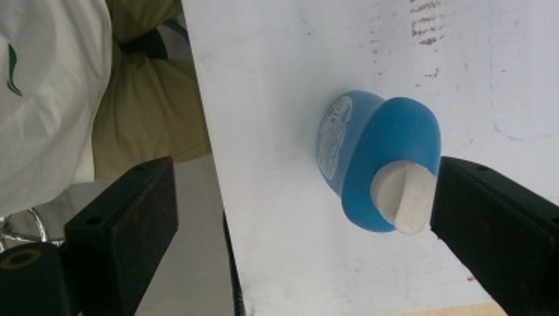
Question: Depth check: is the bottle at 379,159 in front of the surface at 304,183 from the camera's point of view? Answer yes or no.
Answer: Yes

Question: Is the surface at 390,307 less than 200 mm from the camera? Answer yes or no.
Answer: No

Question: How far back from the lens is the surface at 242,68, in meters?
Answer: Around 0.34 m

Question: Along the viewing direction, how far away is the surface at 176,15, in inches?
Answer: Around 20 in

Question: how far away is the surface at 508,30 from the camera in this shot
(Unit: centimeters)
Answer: Around 33 cm

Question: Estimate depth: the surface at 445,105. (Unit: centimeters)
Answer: Around 34 cm

